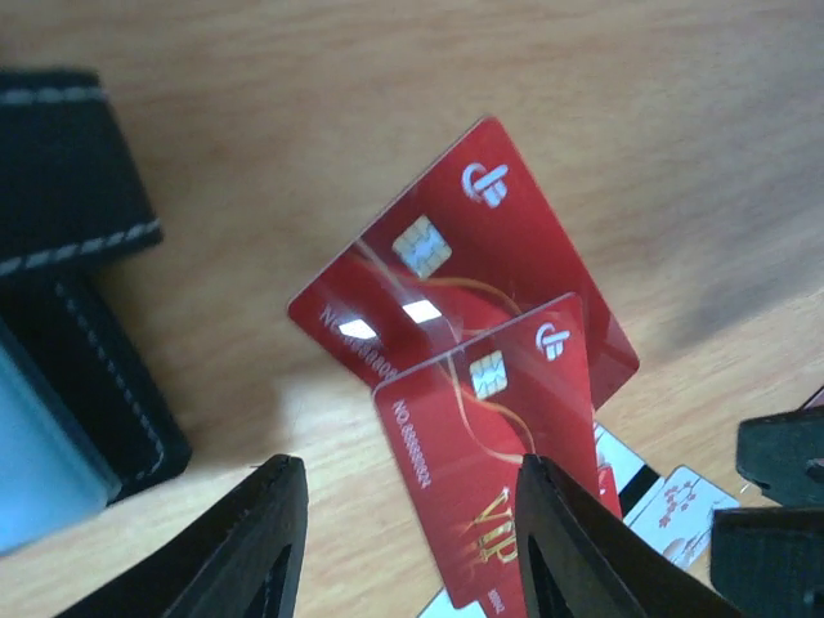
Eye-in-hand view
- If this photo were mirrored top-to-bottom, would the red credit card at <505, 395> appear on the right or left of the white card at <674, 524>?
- left
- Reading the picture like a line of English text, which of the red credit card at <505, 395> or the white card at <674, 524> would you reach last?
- the white card
